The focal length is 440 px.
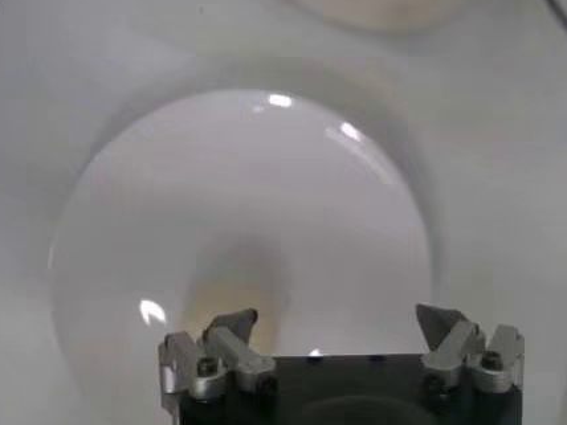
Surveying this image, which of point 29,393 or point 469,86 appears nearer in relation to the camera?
point 29,393

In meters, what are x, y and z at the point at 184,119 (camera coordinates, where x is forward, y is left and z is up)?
(0.374, 0.081, 0.077)

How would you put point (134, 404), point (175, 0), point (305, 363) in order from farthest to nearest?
point (175, 0)
point (134, 404)
point (305, 363)

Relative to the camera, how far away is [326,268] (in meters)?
0.391

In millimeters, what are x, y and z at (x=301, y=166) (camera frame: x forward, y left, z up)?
(392, -17, 41)

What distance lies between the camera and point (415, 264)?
15.11 inches

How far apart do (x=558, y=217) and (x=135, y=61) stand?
429 mm

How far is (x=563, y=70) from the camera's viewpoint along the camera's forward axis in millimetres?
429

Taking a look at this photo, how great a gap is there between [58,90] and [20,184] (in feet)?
0.281

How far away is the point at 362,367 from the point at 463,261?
0.283 m

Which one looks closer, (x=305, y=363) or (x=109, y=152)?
(x=305, y=363)

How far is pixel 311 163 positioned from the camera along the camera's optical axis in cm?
39.1

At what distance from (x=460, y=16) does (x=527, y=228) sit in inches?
8.79

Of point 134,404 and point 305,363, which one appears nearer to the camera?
point 305,363

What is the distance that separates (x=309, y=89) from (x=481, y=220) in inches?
8.20

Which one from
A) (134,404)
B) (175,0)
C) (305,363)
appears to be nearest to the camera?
(305,363)

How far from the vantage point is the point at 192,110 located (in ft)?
1.225

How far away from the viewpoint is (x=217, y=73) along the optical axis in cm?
40.4

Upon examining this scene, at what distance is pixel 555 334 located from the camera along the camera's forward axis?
404 mm

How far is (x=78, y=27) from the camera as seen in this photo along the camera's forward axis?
1.309ft

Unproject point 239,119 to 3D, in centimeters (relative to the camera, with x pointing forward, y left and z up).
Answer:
(38.0, 3.7, 7.9)

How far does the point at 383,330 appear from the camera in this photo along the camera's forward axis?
0.385 meters

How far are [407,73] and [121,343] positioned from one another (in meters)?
0.354
